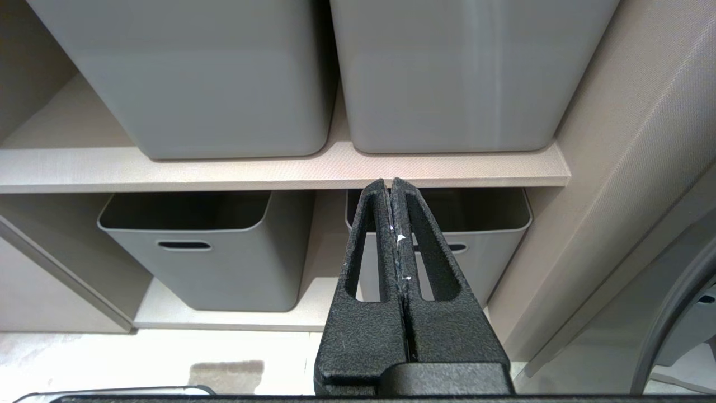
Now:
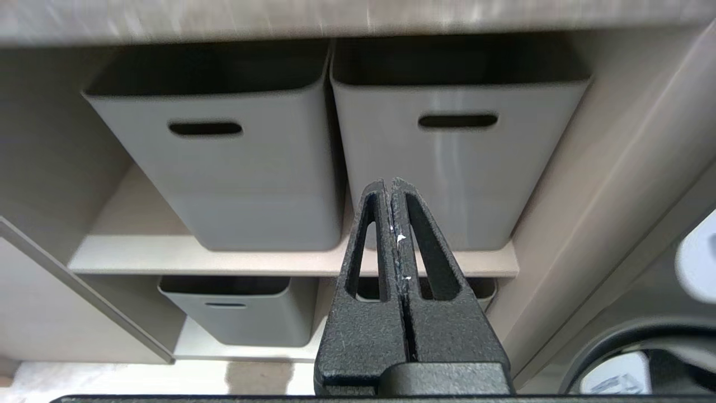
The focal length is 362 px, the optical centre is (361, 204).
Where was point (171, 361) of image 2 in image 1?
[132, 331]
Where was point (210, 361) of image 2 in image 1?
[178, 331]
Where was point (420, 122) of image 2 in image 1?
out of view
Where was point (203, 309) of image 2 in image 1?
[157, 252]
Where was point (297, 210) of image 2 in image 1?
[263, 79]
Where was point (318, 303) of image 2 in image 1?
[307, 262]
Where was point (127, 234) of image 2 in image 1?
[51, 147]
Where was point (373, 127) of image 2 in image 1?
out of view
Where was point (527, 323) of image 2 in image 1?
[581, 250]
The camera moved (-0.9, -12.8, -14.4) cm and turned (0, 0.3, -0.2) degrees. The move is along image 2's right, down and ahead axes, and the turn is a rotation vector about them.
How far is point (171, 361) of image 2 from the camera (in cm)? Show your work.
Same point in image 1: (132, 331)
Lens distortion: small
With the camera's turn undone = (132, 331) rotated by (0, -0.3, 0.2) degrees = (129, 331)
Parallax in x = 129 − 171 = -42 px
Pixels from centre = 129 − 361 = -232 px
Depth = (focal length × move right − pixels from centre × move ahead) / parallax = (362 × (-0.9) − (-232) × (-14.4)) / (-42) = (-325.8 − 3340.8) / (-42) = -3666.6 / (-42) = 87.3 cm
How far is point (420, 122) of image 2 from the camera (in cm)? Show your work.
Same point in image 1: out of view, so can't triangulate
Depth ≈ 37.1 cm
